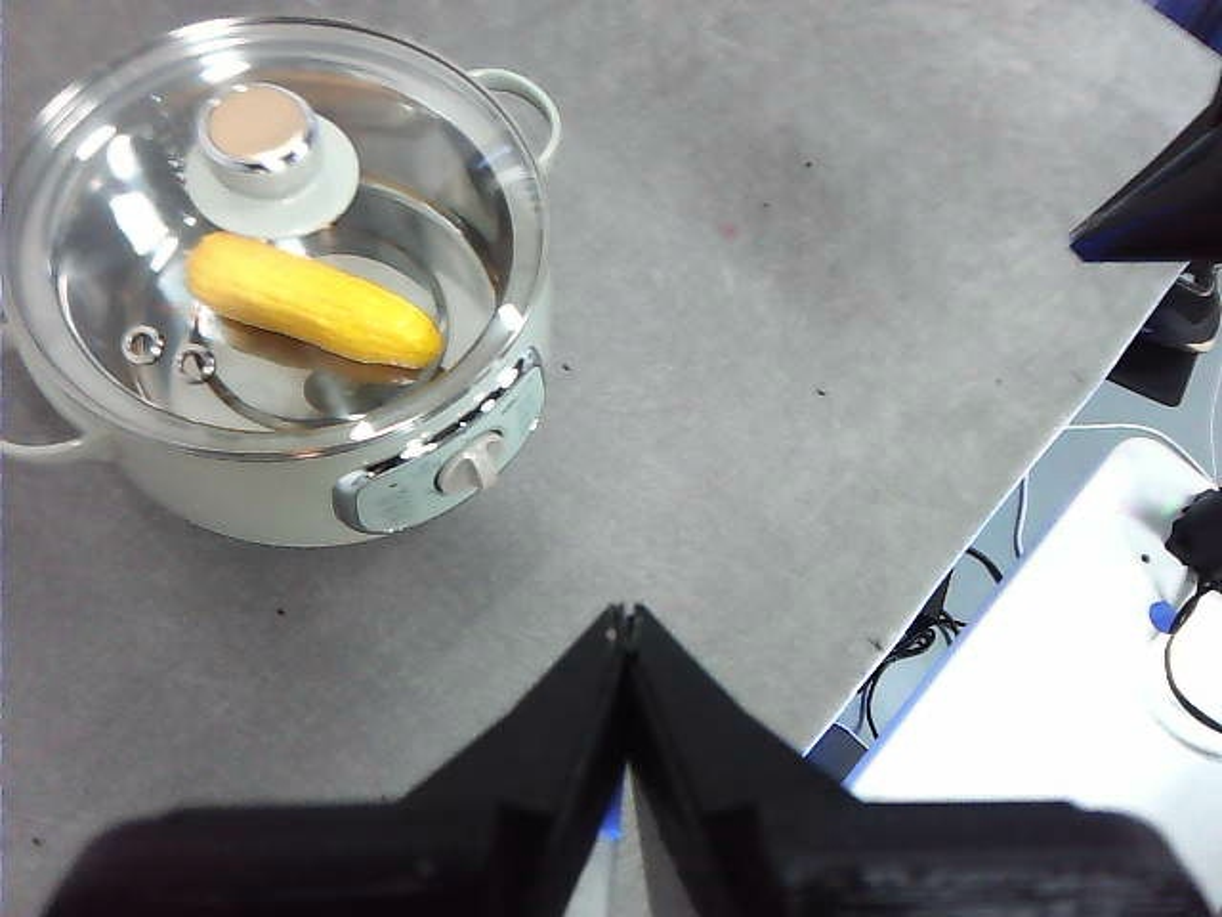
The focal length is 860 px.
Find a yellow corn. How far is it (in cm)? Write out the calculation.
Location: (312, 298)
Endpoints: (302, 341), (327, 263)
Apparent span = √((327 - 302)² + (341 - 263)²) = 82 px
Physical span ≈ 4.2 cm
Distance = focal length × physical span / apparent span = 860 × 4.2 / 82 = 44.0 cm
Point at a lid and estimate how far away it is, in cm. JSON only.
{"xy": [279, 163], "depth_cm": 34.5}
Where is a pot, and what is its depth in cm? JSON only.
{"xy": [268, 488], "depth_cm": 38.1}
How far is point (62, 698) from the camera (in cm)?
44.0
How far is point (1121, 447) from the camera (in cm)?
58.4
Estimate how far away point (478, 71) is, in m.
0.463
